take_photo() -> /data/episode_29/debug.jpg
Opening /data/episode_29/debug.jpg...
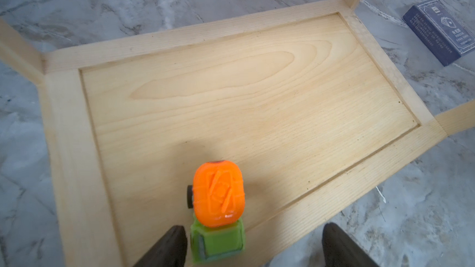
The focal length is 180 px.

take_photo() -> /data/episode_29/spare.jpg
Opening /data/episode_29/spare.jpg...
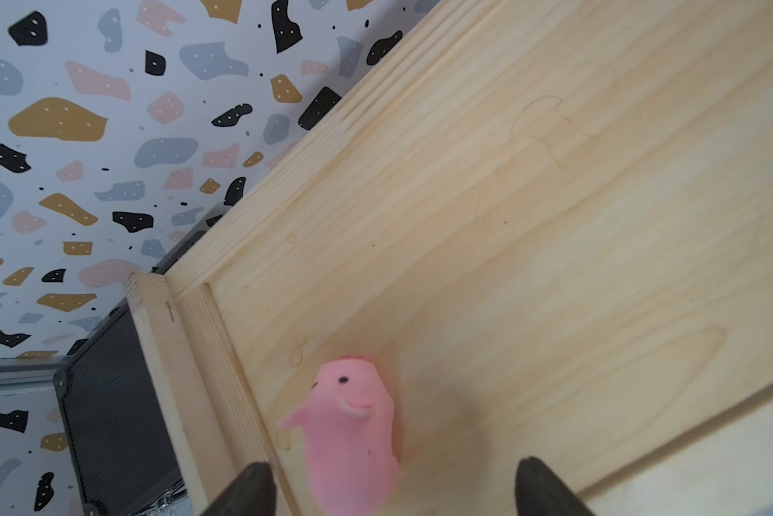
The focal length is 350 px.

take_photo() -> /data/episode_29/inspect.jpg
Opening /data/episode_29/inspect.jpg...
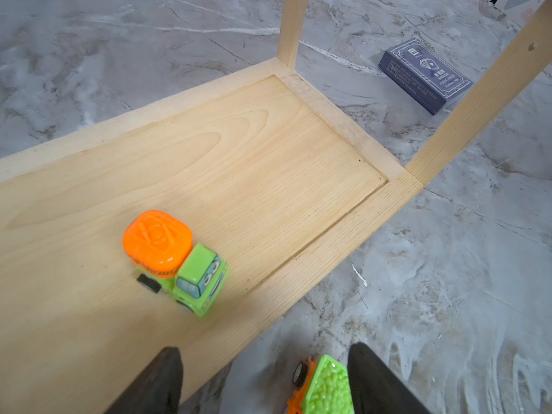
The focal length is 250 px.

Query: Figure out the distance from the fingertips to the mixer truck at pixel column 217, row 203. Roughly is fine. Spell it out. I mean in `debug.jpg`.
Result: three centimetres
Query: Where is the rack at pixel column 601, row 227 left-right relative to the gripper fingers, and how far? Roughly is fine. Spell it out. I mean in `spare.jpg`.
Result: right by seven centimetres
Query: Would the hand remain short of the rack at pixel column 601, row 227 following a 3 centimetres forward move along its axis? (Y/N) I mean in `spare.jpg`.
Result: Y
